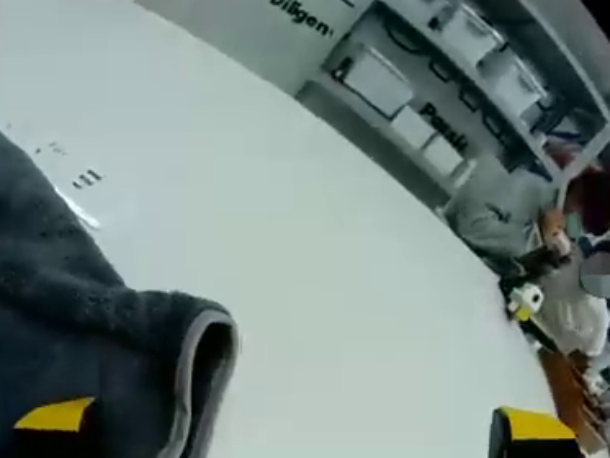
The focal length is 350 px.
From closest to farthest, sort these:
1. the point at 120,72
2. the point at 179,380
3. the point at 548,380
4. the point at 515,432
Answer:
the point at 515,432, the point at 179,380, the point at 120,72, the point at 548,380

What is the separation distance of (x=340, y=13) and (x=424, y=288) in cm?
218.2

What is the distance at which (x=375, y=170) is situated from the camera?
2.417ft

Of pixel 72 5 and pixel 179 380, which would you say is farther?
pixel 72 5

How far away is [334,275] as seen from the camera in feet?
1.123

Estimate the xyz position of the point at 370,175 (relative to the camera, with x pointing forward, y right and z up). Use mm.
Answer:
(679, 131, 107)

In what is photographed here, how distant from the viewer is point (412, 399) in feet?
0.927

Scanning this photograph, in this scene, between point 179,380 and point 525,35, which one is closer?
point 179,380

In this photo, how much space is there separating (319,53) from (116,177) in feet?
7.403

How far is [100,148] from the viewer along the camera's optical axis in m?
0.252

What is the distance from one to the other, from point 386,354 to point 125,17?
73.6 centimetres

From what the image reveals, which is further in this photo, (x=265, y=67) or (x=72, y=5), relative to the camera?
(x=265, y=67)

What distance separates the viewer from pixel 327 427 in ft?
0.677

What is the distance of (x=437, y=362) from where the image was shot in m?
0.355

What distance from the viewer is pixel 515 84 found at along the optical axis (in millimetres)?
1510

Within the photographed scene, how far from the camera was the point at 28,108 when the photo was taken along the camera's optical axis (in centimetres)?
22.1

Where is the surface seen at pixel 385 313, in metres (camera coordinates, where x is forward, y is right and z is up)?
(0.355, 0.086, -0.089)

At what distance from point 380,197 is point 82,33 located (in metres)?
0.578

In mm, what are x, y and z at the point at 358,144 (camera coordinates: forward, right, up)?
(2288, 369, 574)

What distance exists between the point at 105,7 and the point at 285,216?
0.614 metres

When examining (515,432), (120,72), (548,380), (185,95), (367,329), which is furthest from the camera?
(548,380)

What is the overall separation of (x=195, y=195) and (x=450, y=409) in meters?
0.335

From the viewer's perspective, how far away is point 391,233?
1.753ft
